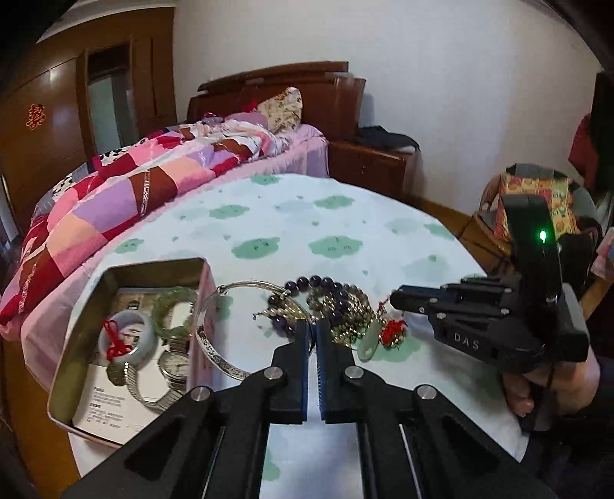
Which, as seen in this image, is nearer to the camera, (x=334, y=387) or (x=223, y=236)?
(x=334, y=387)

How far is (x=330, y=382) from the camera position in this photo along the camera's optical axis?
7.7cm

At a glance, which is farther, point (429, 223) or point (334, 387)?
point (429, 223)

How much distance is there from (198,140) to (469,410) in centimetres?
146.5

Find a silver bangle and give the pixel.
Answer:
(215, 342)

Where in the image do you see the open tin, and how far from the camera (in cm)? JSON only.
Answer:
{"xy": [115, 269], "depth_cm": 21.7}

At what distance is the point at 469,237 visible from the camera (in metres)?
0.918

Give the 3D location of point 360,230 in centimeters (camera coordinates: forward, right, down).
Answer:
(34.5, 7.7, -5.1)

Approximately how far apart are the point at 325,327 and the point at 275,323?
111mm

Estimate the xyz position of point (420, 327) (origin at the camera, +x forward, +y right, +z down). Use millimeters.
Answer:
(213, 112, 64)

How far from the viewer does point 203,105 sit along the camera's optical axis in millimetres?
1950

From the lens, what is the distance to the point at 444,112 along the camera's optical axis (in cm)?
116.9

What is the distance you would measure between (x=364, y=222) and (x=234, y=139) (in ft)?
3.626

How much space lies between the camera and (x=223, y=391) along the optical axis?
0.230 ft

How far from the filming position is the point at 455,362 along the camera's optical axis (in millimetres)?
179

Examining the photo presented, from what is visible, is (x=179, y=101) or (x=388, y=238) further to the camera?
(x=179, y=101)

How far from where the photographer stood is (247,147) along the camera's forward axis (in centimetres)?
108.8

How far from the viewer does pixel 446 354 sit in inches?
7.34

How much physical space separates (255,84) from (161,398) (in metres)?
2.280
